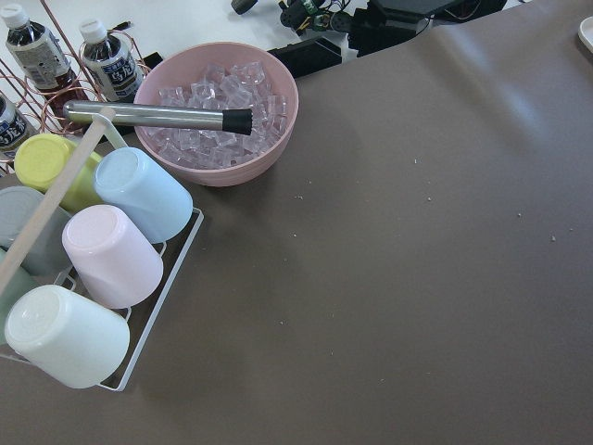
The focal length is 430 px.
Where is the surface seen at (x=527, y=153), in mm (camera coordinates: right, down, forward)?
(315, -98, 588)

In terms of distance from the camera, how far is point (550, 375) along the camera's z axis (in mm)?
466

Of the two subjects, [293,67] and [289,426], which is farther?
[293,67]

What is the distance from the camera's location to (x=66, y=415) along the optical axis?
462mm

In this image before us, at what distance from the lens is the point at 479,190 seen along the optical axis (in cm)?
56.5

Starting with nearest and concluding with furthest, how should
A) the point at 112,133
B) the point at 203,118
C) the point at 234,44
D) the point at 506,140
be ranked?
the point at 112,133
the point at 203,118
the point at 234,44
the point at 506,140

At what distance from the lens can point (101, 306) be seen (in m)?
0.40

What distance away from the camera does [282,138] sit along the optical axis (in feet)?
1.62

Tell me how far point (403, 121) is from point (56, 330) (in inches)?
19.57

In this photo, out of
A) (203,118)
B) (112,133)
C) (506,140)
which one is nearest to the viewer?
(112,133)

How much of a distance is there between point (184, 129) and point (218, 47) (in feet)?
0.44

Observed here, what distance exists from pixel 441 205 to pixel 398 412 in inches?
10.16

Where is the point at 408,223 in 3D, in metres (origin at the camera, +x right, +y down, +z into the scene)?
(0.141, -0.002, 0.548)

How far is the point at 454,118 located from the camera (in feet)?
2.02

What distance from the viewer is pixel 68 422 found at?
45.9 centimetres

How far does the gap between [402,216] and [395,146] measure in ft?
0.36

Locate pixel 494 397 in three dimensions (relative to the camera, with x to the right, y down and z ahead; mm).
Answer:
(210, 183, 458)

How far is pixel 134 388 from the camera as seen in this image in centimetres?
47.2

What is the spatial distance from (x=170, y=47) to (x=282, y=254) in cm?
50.8

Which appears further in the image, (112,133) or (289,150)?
(289,150)

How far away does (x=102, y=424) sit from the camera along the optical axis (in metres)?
0.46

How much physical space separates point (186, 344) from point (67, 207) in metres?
0.20

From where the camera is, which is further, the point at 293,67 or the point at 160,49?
the point at 160,49
